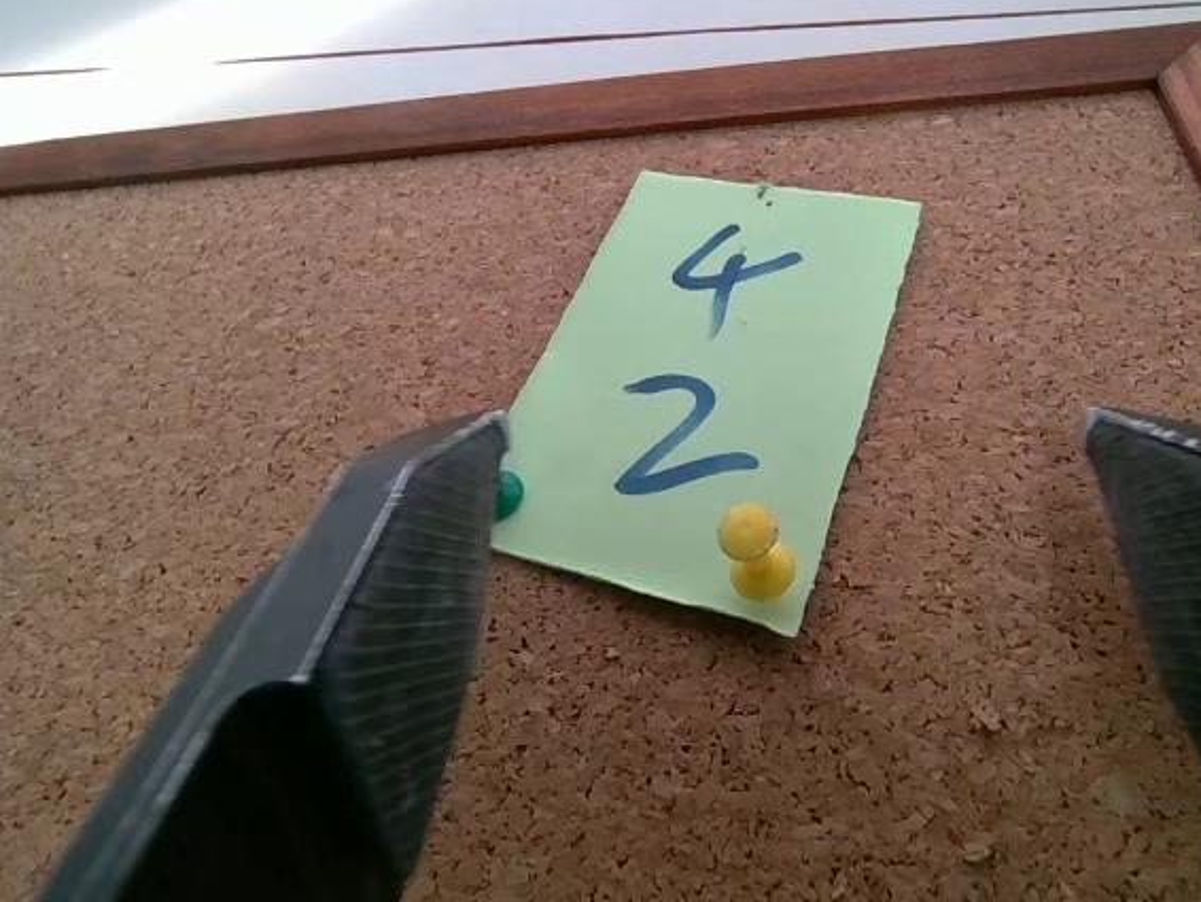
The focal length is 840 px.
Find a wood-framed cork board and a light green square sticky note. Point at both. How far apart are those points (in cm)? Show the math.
Wood-framed cork board: pixel (964, 733), depth: about 9.4 cm
Light green square sticky note: pixel (701, 383), depth: about 13.0 cm
Difference in the image plane: about 4.9 cm
Depth difference = 13.0 - 9.4 = 3.6 cm
Distance = sqrt(difference in the image plane^2 + depth difference^2) = sqrt(4.9^2 + 3.6^2) = 6.1 cm
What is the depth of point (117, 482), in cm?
13.4
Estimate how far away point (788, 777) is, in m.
0.094
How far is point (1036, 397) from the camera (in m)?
0.119
